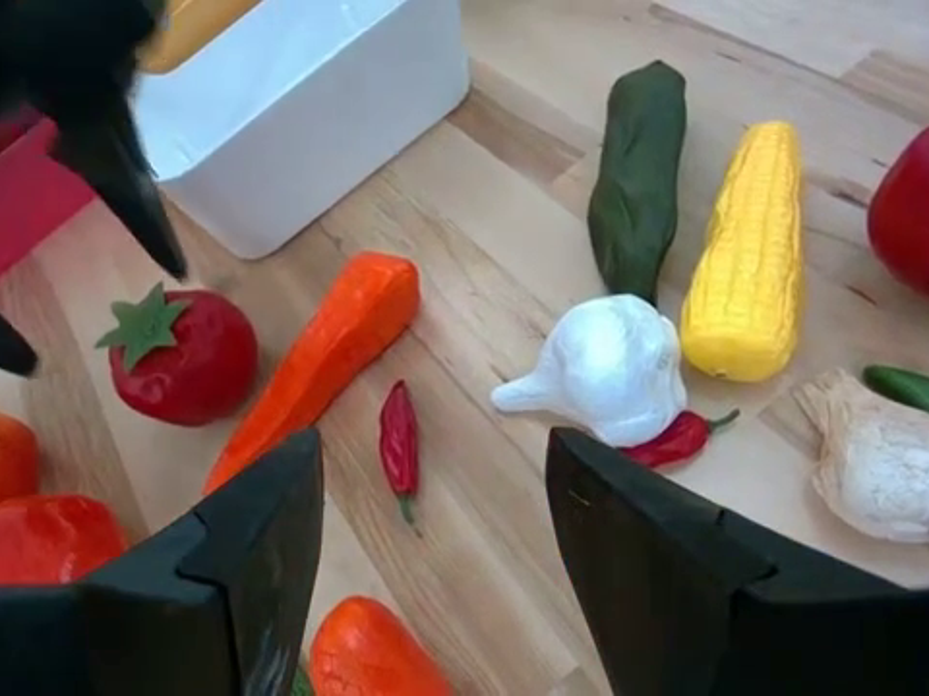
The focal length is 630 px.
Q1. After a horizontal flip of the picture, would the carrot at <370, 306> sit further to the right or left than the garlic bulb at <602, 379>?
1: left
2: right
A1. 2

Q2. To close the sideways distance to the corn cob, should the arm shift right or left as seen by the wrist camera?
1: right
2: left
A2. 1

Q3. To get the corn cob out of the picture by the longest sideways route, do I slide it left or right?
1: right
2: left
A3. 2

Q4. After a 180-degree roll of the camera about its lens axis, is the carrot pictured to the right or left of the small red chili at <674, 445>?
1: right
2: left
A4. 1

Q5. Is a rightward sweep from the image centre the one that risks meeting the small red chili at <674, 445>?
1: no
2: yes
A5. 2

